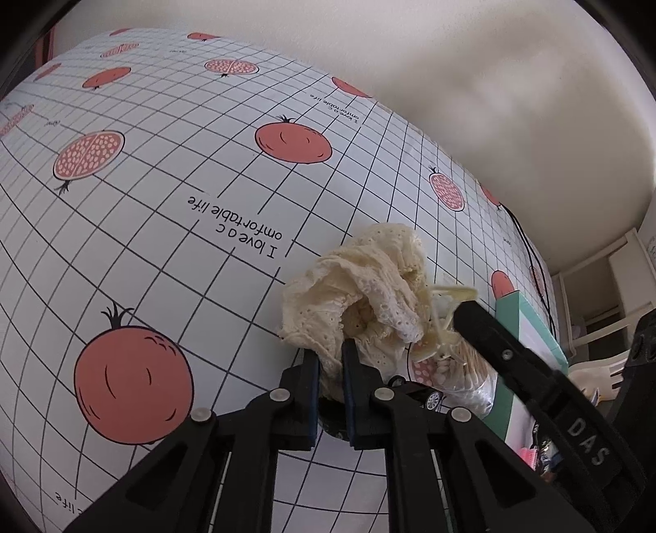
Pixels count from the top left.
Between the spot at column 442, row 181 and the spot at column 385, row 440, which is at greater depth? The spot at column 442, row 181
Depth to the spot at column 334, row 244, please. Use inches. ~6.7 inches
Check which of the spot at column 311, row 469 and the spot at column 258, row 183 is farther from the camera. The spot at column 258, row 183
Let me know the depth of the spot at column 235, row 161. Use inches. ~6.4 inches
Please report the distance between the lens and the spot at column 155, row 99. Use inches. ~6.0 inches
